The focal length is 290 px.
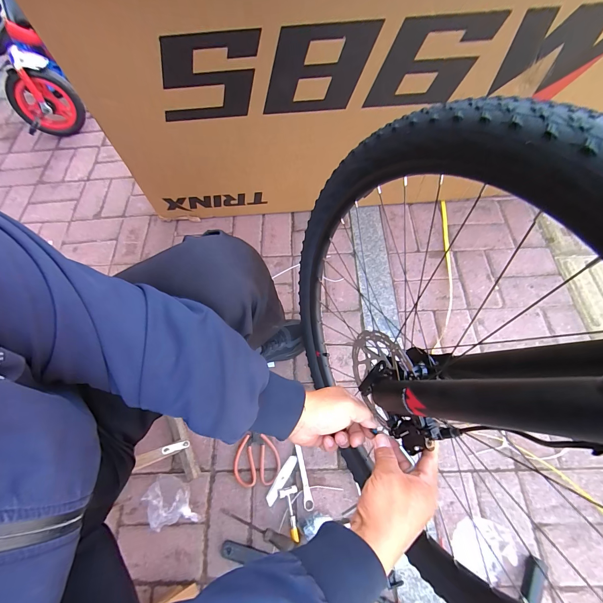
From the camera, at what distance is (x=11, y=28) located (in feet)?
3.088

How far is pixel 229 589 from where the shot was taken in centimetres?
25.6

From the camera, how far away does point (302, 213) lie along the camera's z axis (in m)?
0.981

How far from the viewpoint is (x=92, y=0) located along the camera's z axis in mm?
485

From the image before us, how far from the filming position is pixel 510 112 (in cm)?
22.5

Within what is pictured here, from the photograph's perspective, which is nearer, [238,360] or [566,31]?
[238,360]

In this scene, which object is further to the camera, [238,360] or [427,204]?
[427,204]

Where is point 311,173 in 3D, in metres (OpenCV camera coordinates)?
(0.030, -0.373, 0.847)

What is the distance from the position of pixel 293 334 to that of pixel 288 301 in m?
0.134

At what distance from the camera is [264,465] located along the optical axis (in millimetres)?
698

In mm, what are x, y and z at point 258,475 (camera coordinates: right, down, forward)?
(-103, 415, 693)

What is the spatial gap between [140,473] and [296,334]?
494 millimetres

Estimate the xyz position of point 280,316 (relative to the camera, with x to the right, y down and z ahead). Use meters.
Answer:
(-0.042, 0.030, 0.574)

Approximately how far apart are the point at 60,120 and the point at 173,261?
4.342 ft

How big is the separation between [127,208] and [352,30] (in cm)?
88.4

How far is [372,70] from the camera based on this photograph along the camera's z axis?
0.615 metres

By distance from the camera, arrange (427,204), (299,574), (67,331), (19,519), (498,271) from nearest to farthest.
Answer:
(19,519) → (67,331) → (299,574) → (498,271) → (427,204)

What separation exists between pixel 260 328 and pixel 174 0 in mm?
542

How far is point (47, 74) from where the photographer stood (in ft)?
3.437

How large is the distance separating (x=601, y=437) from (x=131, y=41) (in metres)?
0.820

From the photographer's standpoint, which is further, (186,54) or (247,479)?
(247,479)

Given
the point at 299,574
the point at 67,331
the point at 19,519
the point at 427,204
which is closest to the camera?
the point at 19,519

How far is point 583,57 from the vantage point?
22.88 inches
